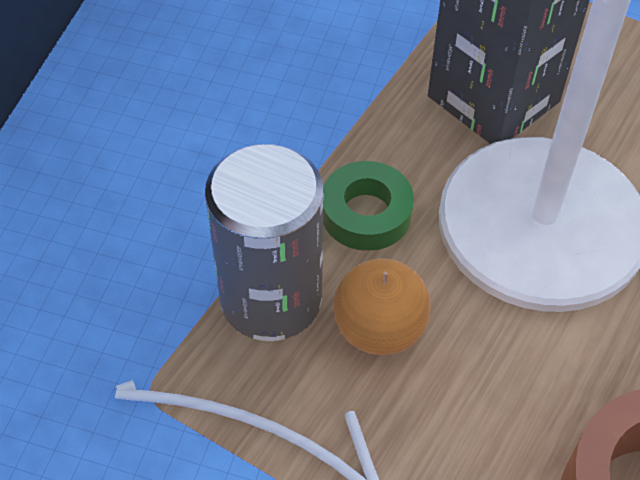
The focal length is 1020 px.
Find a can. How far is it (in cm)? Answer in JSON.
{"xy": [267, 240], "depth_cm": 55.2}
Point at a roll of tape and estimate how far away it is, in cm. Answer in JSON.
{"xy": [364, 226], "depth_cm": 67.7}
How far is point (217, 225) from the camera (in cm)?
56.1
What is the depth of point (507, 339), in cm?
65.0
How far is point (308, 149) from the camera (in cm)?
74.0
